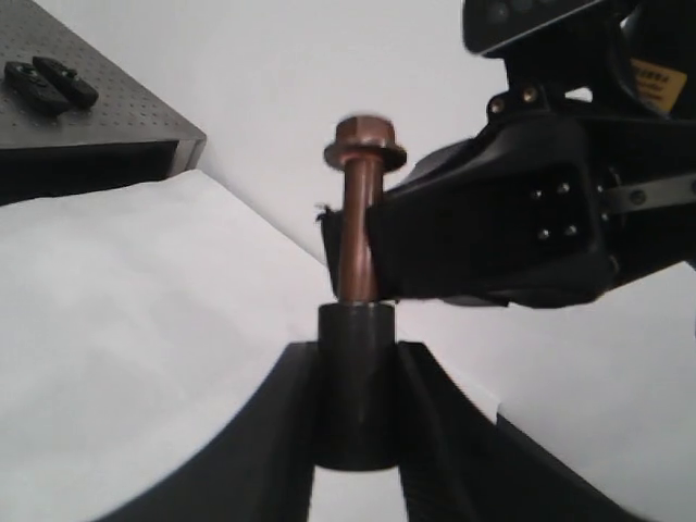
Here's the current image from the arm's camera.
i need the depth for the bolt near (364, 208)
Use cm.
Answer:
12.7 centimeters
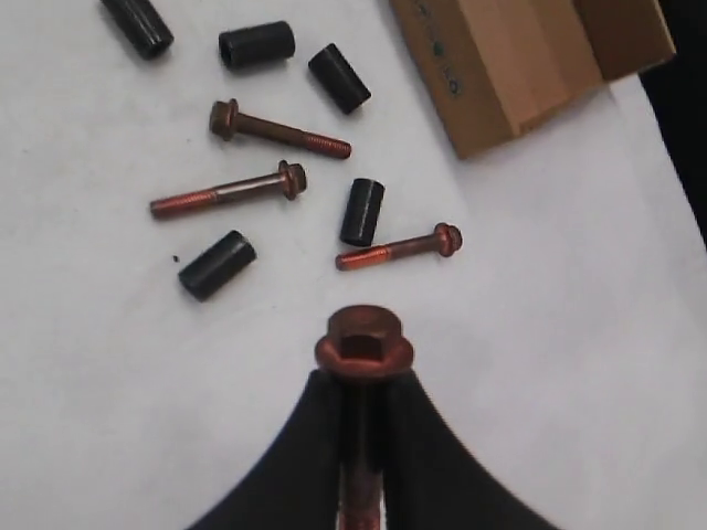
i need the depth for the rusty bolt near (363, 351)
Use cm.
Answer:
10.1 centimeters
